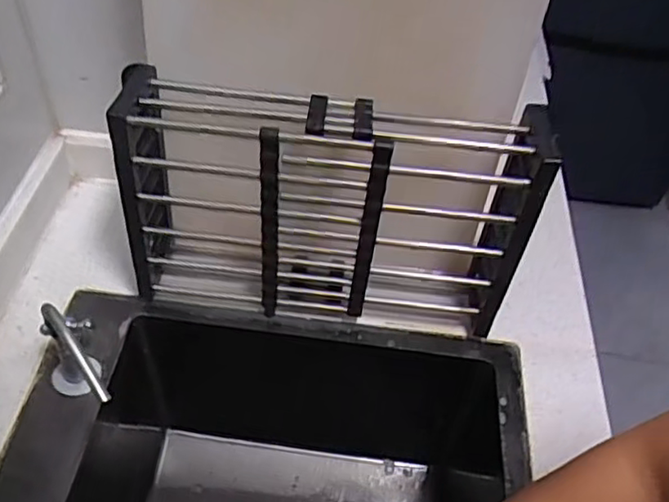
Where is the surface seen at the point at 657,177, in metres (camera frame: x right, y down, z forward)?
(0.860, -0.184, 1.831)

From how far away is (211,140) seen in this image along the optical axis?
21.09 inches

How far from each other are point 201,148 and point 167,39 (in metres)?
0.13

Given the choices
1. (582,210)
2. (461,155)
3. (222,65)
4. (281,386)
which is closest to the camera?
(461,155)

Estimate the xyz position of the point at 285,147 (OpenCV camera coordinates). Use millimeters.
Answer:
(-41, -81, 533)

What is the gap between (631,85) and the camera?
5.219ft

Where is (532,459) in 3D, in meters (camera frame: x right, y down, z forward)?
(0.174, 0.185, 0.556)

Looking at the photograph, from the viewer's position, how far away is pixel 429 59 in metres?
0.60

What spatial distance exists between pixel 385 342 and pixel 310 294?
0.294 ft

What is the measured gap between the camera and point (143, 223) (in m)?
0.59

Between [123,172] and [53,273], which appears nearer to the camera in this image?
[123,172]

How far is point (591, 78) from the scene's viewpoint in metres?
1.54

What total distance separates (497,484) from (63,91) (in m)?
0.67

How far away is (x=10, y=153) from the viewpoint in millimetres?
747

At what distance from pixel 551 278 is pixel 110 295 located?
470 millimetres

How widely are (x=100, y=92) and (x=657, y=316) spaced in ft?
4.66

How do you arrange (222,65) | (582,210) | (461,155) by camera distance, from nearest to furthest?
(461,155)
(222,65)
(582,210)

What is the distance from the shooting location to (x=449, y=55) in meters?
0.60

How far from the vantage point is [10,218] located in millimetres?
655

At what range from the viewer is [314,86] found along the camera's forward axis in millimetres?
625

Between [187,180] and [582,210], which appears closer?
[187,180]

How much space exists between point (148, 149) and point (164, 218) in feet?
0.22
